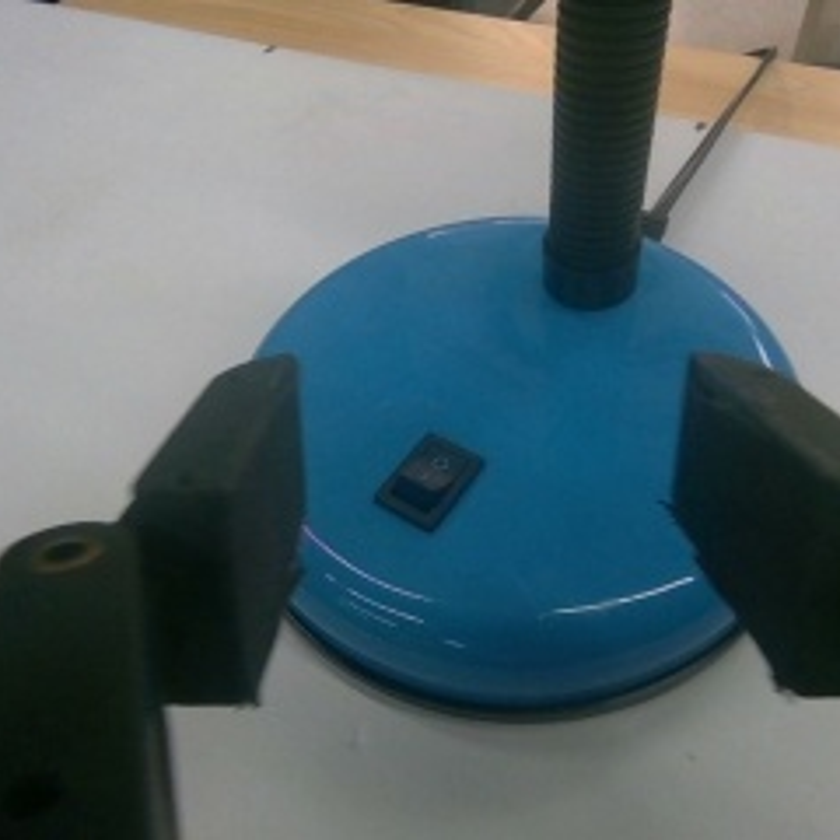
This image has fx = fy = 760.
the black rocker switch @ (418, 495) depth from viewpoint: 16 cm
